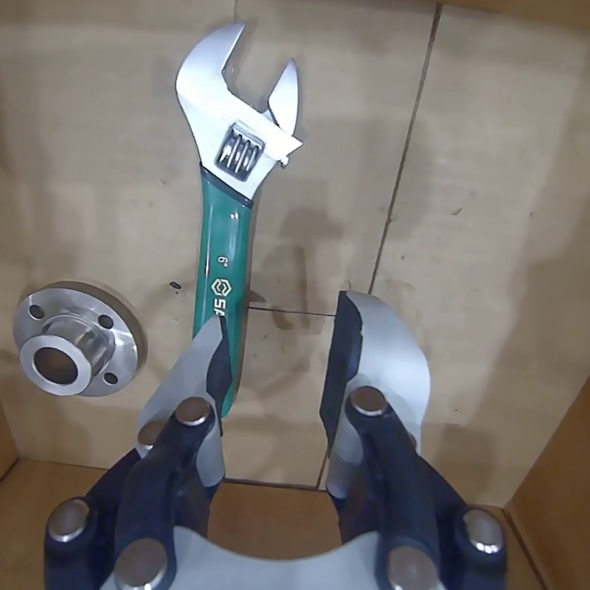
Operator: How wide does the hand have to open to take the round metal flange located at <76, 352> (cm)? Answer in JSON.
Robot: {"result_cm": 6.0}
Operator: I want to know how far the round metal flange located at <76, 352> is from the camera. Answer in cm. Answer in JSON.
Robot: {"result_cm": 14.3}
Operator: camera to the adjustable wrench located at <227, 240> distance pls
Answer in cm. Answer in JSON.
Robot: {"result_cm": 13.3}
